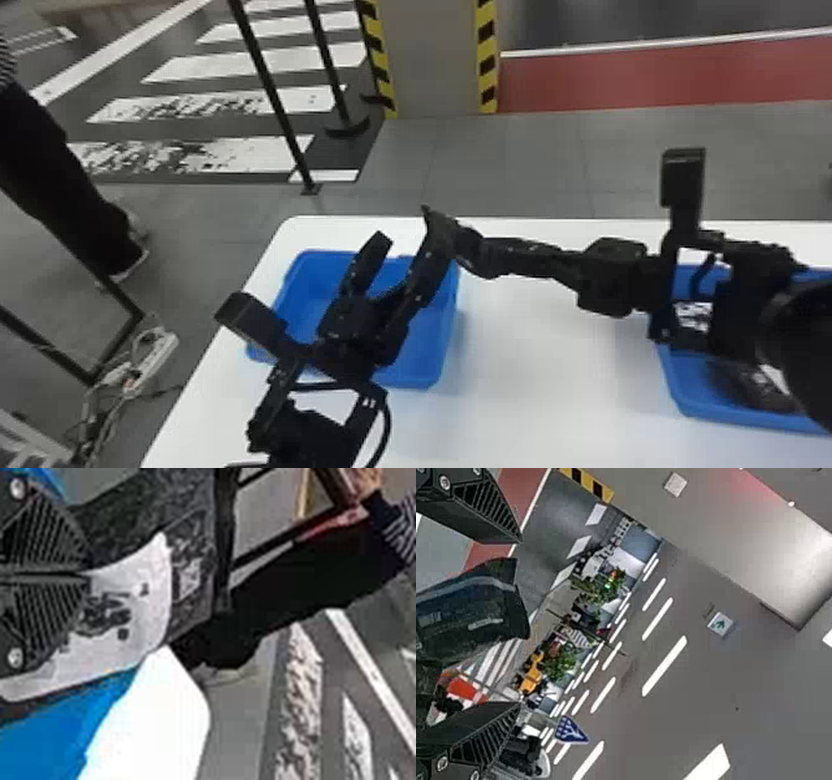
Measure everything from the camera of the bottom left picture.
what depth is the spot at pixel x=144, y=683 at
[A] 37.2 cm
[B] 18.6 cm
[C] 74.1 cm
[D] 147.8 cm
C
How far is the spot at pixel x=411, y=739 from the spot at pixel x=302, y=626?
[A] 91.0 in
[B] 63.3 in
A
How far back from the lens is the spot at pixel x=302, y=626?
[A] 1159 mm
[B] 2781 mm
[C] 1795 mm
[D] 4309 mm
D
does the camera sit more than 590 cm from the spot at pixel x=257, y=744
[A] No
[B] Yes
A
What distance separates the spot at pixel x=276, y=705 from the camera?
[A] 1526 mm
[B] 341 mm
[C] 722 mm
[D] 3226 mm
D
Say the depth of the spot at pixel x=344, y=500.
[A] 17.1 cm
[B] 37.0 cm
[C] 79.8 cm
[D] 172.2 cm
D
